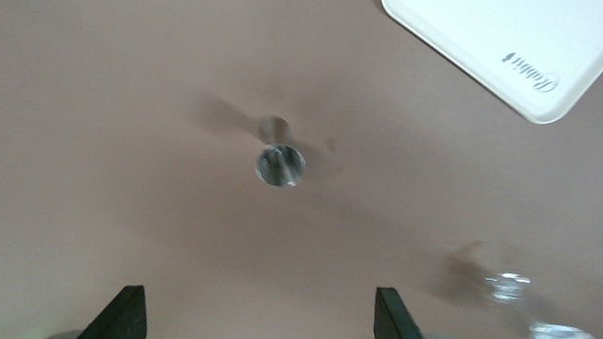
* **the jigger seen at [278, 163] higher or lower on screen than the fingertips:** higher
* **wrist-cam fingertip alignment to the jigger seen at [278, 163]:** right by 0.004 metres, up by 0.041 metres
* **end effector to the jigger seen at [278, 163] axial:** 0.241 metres
